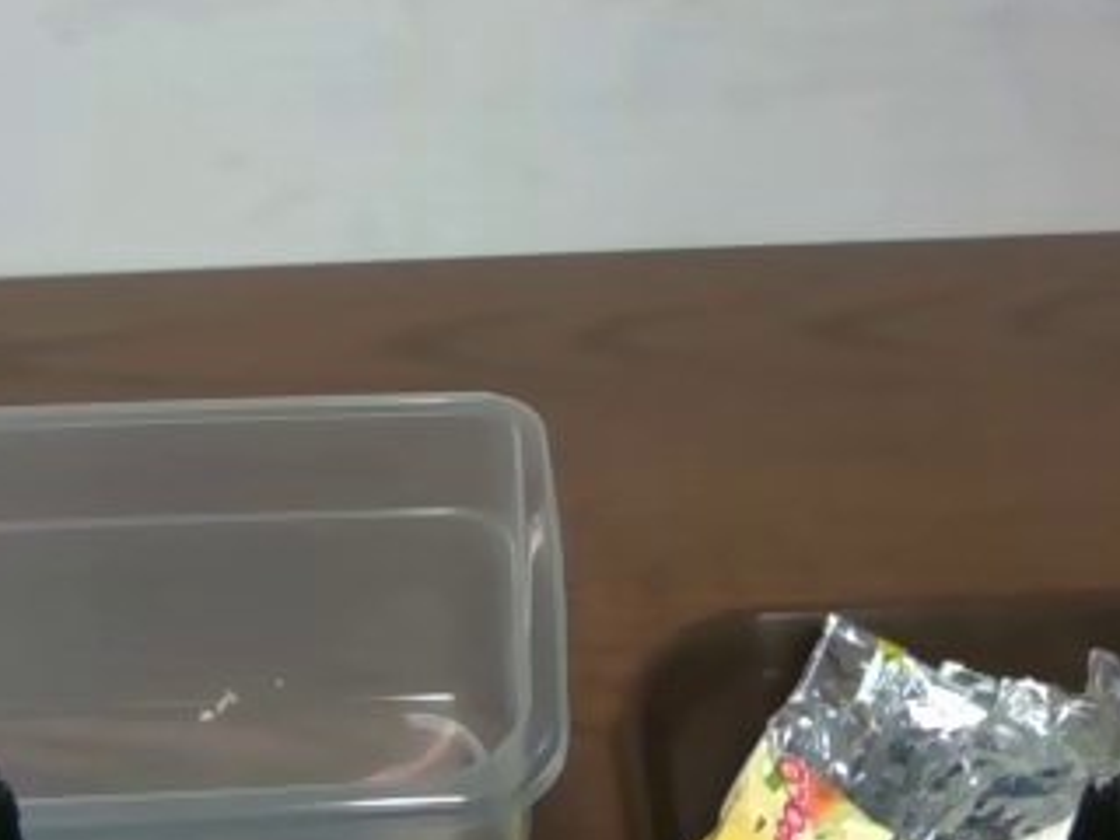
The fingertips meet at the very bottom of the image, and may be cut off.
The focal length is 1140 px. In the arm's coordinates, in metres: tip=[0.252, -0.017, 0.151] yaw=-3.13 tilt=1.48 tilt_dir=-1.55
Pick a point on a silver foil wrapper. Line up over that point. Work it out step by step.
Silver foil wrapper: at (964, 754)
Spot straight below the gripper: below the image
Gap right in the image ≈ 0.104 m
Gap up in the image ≈ 0.142 m
Image right, in the arm's axes = (cos(yaw), sin(yaw)) = (cos(-3.13), sin(-3.13)) = (-1.000, -0.012)
Image up, in the arm's axes = (-sin(yaw), cos(yaw)) = (0.012, -1.000)
Move = gap right · image right + gap up · image up = 0.104 · (-1.000, -0.012) + 0.142 · (0.012, -1.000) = (-0.102, -0.143) m
Goal = tip + move = (0.252, -0.017) + (-0.102, -0.143) = (0.150, -0.160) m
Length of the move = √((-0.102)² + (-0.143)²) = 0.176 m
Lined up to begin with (within 0.02 m)? 0.176 ≥ 0.02, so no
